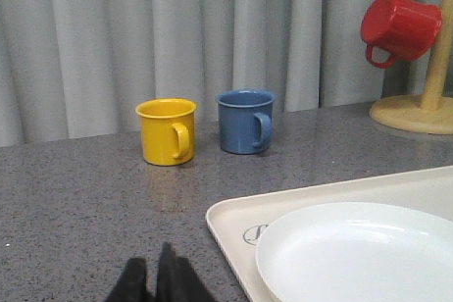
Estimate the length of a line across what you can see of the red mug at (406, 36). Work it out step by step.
Physical size ~ 9.3 cm
Edges: (362, 22), (432, 44)
Size in the image = sqrt((432 - 362)**2 + (44 - 22)**2) = 73 px
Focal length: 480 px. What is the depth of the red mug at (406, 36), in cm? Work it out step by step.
Depth = focal length * physical size / size in the image = 480 * 9.3 / 73 = 61.2 cm
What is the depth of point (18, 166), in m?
0.65
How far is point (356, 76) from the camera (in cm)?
78.3
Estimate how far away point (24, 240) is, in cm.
47.1
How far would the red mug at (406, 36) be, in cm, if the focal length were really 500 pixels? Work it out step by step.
Depth = focal length * physical size / size in the image = 500 * 9.3 / 73 = 63.7 cm
